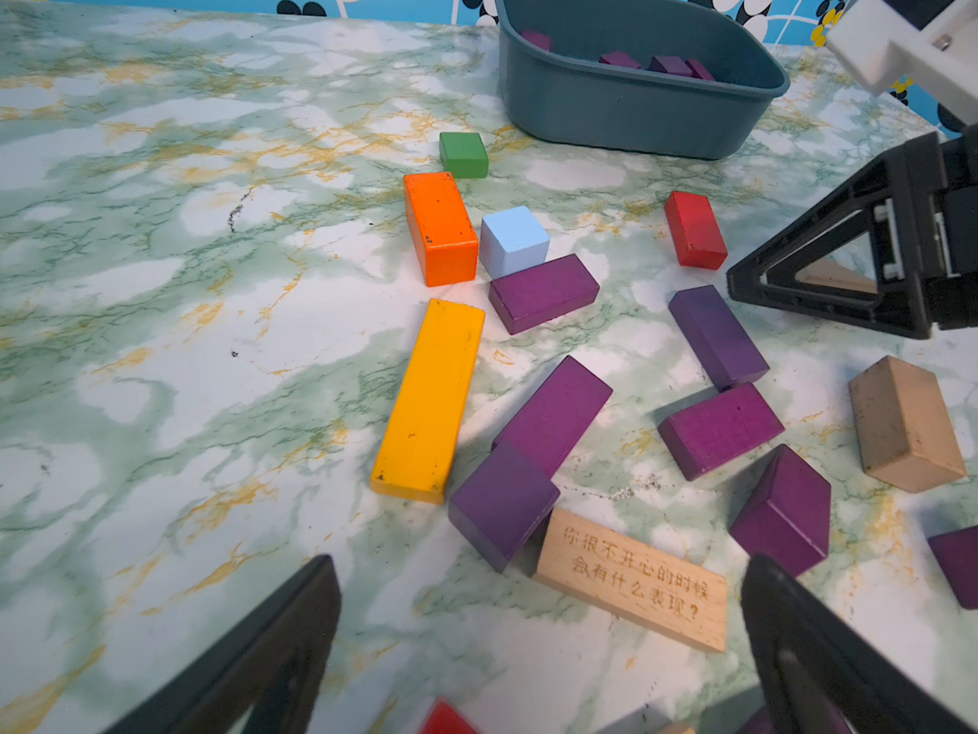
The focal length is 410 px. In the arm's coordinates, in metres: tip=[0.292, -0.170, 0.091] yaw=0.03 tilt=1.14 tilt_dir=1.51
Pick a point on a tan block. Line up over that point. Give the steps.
Tan block: at (632, 579)
Where the gripper would land: (492, 619)
Error right in the image ≈ 0.052 m
Error up in the image ≈ 0.011 m
Image right, in the arm's axes = (cos(yaw), sin(yaw)) = (cos(0.03), sin(0.03)) = (1.000, 0.030)
Image up, in the arm's axes = (-sin(yaw), cos(yaw)) = (-0.030, 1.000)
Move = error right · image right + error up · image up = 0.052 · (1.000, 0.030) + 0.011 · (-0.030, 1.000) = (0.052, 0.013) m
Target = tip + move = (0.292, -0.170) + (0.052, 0.013) = (0.344, -0.157) m
Distance to move = √(0.052² + 0.013²) = 0.054 m
Lined up to begin with (within 0.02 m)? 0.054 ≥ 0.02, so no
